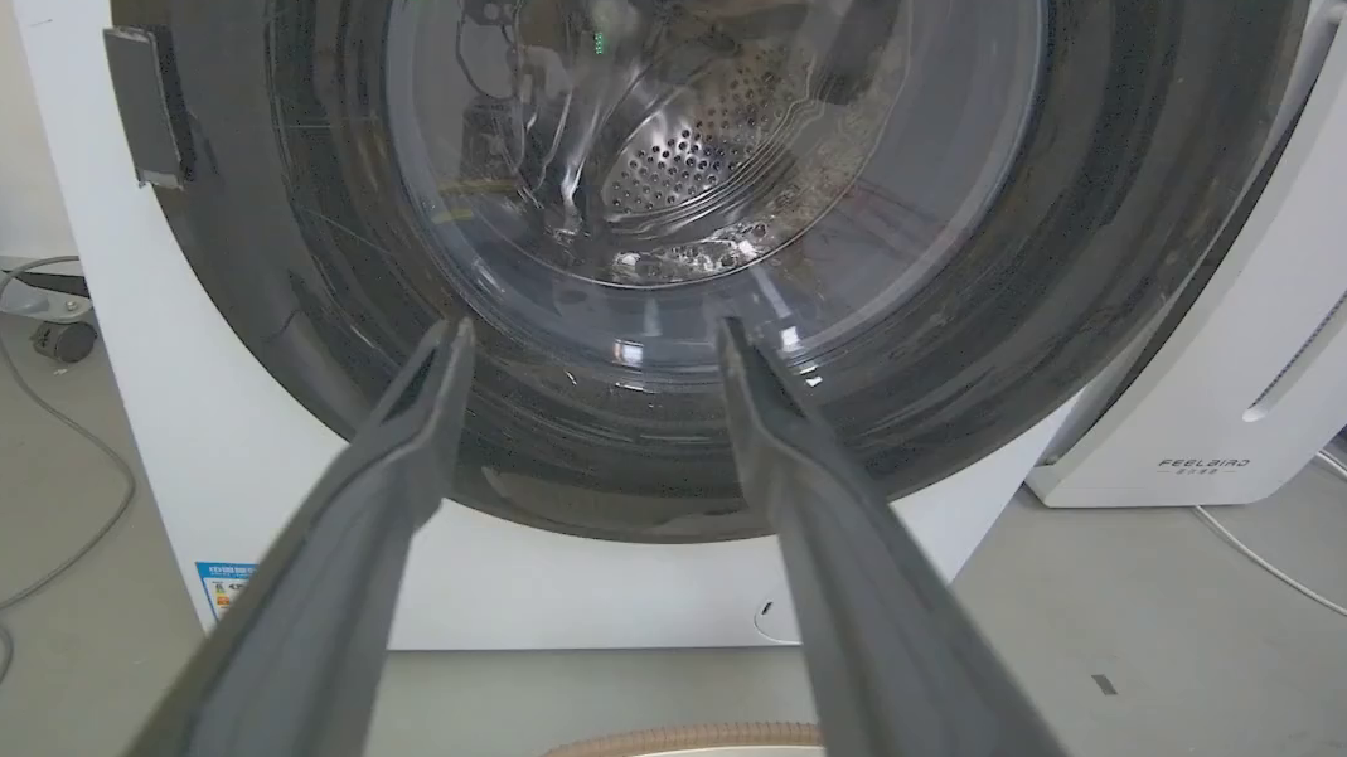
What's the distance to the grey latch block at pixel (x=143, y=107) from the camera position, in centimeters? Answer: 23.3 centimeters
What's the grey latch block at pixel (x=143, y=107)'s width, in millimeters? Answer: 25 millimeters
